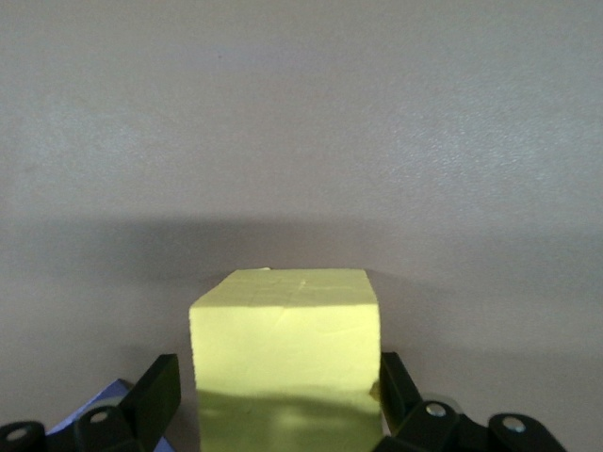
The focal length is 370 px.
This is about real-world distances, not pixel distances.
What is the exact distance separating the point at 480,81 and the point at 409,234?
75 millimetres

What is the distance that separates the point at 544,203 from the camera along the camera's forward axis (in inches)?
6.44

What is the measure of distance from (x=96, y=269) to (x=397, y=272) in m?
0.151

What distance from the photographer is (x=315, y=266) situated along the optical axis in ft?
0.576

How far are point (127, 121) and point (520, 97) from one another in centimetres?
18.4

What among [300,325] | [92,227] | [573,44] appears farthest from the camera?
[92,227]

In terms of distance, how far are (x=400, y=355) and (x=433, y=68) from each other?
0.442 feet

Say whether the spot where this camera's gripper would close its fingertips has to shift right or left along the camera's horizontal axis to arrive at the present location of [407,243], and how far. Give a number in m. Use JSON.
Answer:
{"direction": "right", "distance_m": 0.059}

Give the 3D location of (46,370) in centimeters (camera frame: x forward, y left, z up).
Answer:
(19.4, 13.8, -7.7)

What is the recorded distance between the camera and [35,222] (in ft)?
0.615

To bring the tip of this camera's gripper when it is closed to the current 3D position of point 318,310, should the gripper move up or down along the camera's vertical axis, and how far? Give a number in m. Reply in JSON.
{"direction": "up", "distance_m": 0.033}

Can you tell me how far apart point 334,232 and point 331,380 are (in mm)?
74

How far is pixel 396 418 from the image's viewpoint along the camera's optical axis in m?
0.120

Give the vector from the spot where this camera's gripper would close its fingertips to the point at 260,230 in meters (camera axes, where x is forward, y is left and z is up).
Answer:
(0.013, 0.010, 0.058)

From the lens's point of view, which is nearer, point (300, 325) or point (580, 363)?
point (300, 325)

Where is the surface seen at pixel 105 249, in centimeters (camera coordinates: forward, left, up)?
(18.5, 10.1, -1.1)

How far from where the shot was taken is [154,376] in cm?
13.1

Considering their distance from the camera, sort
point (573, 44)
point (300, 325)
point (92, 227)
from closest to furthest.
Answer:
point (300, 325), point (573, 44), point (92, 227)

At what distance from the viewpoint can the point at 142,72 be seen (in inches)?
6.92

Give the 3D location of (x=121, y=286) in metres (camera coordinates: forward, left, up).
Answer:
(0.186, 0.094, -0.030)

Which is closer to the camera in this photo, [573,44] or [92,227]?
[573,44]

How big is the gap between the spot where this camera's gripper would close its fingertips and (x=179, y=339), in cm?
5.7

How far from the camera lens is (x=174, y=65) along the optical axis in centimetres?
17.4

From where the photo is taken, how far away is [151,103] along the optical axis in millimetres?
177

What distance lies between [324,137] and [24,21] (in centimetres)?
16.0

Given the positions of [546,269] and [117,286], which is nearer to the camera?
[546,269]

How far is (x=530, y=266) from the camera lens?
0.546 feet
